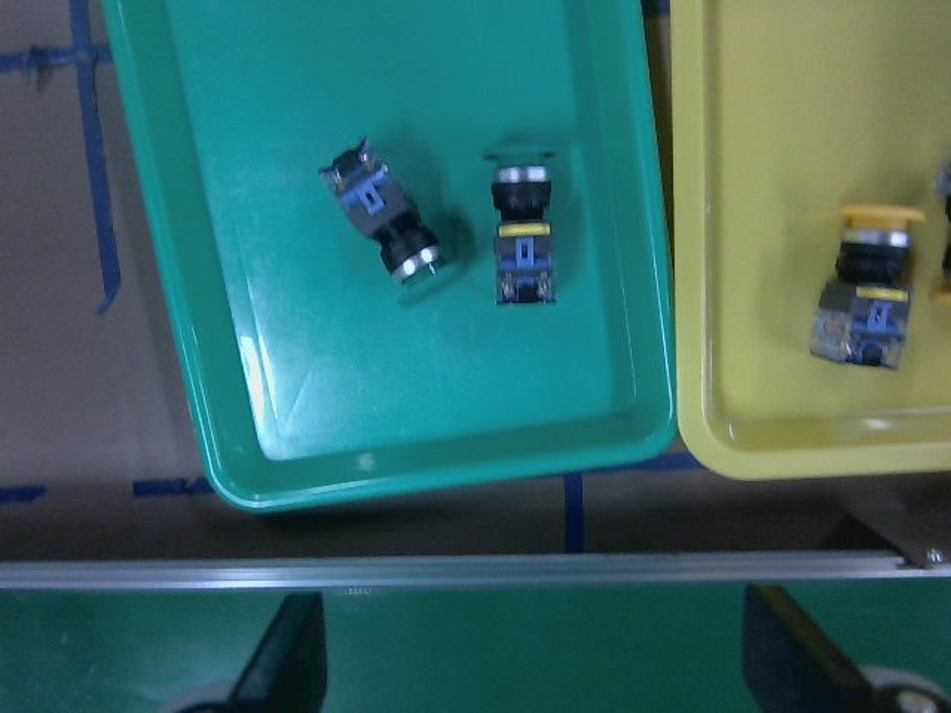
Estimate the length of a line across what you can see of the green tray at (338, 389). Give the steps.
True size ~ 24.7 cm
Edge pixels: (158, 259), (660, 199)
Size in the image = sqrt((660 - 158)**2 + (259 - 199)**2) = 506 px
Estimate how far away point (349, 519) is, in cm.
39.1
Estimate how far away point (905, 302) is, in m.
0.323
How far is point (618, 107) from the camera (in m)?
0.334
